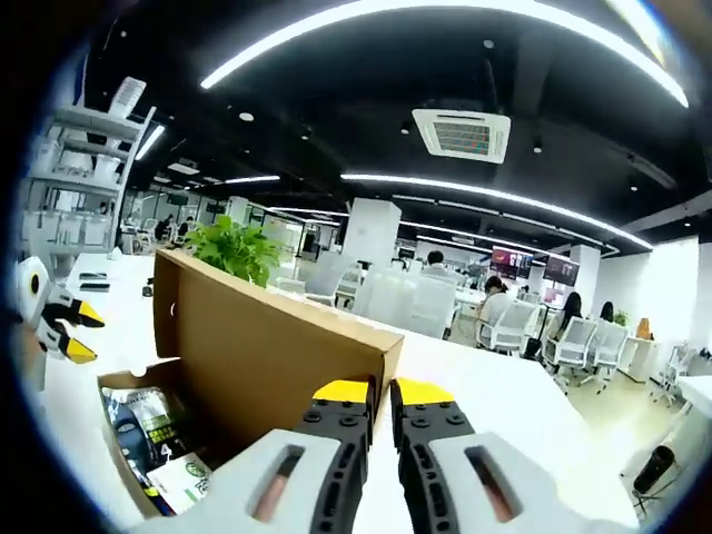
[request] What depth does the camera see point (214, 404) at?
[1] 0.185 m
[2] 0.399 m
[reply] [1] 0.185 m
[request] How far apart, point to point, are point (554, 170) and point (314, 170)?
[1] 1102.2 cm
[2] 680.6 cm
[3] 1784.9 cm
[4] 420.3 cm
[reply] [4] 420.3 cm
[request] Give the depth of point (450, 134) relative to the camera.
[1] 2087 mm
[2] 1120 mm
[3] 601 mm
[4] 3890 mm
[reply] [1] 2087 mm
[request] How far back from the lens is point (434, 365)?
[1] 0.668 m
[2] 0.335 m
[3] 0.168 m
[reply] [1] 0.668 m
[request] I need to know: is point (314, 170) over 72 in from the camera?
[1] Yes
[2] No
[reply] [1] Yes
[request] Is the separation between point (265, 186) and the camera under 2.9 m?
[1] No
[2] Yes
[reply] [1] No
